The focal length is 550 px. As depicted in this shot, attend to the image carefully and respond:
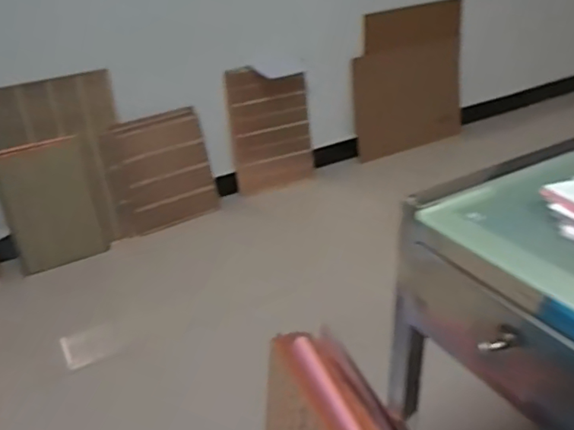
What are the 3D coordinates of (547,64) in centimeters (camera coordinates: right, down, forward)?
(117.7, -68.5, 255.9)

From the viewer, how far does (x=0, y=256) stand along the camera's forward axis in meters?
1.639

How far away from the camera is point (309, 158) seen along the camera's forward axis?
6.990ft

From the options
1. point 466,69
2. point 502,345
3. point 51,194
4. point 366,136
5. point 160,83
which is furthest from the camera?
point 466,69

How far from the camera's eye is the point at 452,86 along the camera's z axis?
7.747 ft

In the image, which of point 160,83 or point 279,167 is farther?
point 279,167

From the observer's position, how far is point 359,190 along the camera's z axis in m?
2.051

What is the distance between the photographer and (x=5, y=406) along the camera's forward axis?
71.48 inches

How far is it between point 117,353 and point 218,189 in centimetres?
70.0

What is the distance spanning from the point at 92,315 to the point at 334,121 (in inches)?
46.06

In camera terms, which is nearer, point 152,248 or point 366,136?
point 152,248

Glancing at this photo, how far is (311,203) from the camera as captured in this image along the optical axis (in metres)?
2.068

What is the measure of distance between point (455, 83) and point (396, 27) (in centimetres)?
39.5

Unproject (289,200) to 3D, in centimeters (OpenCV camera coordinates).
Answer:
(0.8, -5.3, 206.9)

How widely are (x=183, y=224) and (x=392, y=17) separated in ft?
3.697

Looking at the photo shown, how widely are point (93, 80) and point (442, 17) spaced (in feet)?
4.544

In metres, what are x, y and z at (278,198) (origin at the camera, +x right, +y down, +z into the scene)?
(-0.032, -0.062, 2.066)

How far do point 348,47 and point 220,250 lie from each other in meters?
0.907

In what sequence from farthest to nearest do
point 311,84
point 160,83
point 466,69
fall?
point 466,69 → point 311,84 → point 160,83

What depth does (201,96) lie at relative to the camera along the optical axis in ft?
6.215

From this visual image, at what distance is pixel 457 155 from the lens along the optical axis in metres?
2.234

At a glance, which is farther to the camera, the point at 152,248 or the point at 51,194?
the point at 152,248

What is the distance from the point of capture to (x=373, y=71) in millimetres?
2175
